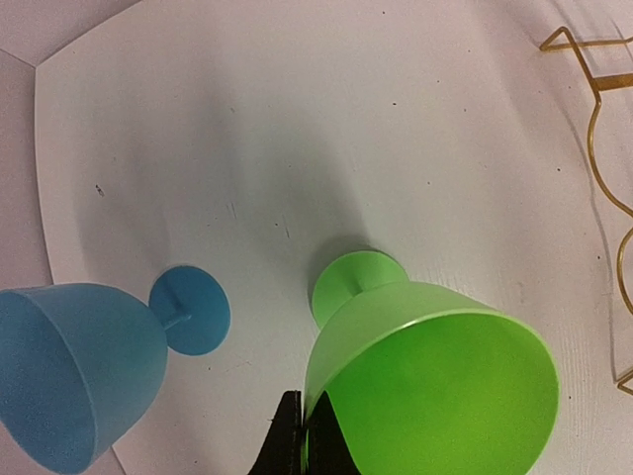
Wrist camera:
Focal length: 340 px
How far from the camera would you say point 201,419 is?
25.7 centimetres
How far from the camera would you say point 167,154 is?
26.2 centimetres
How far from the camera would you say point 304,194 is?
25.0 centimetres
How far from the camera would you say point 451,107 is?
23.8 centimetres
